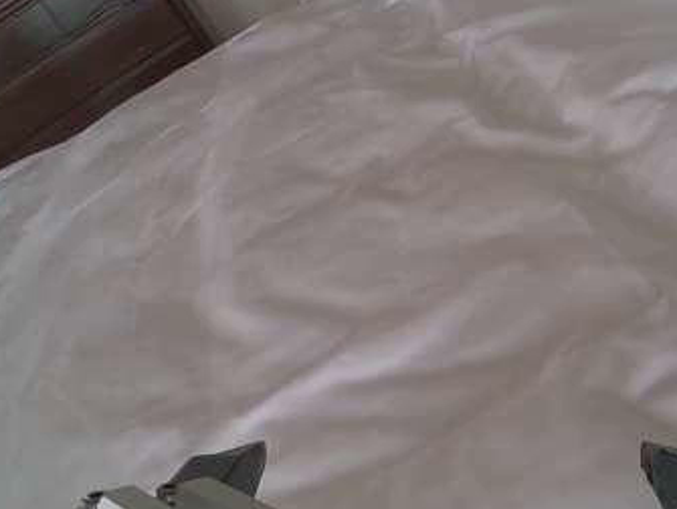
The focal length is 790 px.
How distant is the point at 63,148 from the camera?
1.42 meters

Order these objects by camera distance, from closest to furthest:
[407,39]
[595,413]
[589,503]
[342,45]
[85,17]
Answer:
1. [589,503]
2. [595,413]
3. [407,39]
4. [342,45]
5. [85,17]

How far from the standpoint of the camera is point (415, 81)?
2.397 feet

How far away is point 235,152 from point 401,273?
0.37m

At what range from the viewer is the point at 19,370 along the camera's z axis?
0.70 metres

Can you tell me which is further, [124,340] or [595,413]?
[124,340]

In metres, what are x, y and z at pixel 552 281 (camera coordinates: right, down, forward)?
(0.114, 0.015, 0.413)

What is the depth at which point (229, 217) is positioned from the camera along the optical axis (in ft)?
2.32

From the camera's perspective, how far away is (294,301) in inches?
21.39

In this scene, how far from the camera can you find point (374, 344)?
0.46 meters

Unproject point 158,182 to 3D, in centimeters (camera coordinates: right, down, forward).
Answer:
(-20.1, -8.1, 92.1)

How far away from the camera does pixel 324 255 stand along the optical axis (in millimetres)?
570

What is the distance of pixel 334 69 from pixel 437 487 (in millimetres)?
606

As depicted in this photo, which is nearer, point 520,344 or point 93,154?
point 520,344

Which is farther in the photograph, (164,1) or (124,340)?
(164,1)

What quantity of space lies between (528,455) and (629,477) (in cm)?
5.2

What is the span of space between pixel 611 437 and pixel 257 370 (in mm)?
260

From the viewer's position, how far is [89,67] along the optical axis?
286.8cm

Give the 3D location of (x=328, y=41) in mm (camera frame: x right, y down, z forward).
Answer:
(-11, -265, 996)

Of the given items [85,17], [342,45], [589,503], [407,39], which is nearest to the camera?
[589,503]

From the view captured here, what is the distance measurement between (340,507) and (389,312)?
136 millimetres

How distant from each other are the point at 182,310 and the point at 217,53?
3.068 feet

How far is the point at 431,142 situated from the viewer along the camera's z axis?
61.9cm
